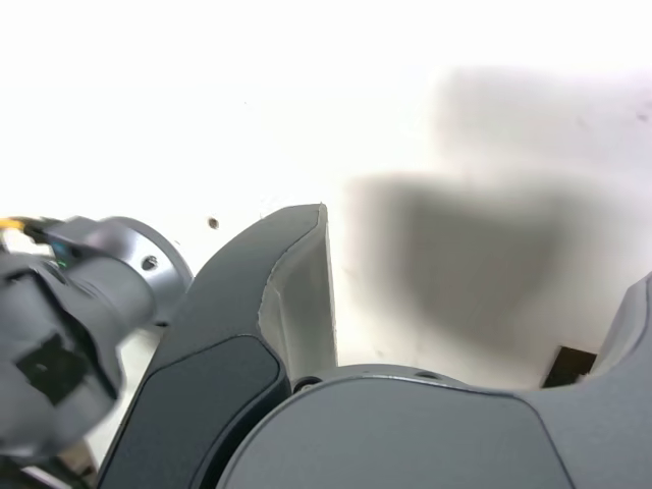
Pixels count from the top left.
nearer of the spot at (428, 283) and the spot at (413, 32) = spot at (413, 32)
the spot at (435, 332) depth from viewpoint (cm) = 26
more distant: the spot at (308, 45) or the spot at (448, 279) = spot at (448, 279)
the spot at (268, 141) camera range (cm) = 23
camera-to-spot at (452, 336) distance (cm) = 26
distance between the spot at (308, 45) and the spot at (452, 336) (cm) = 19
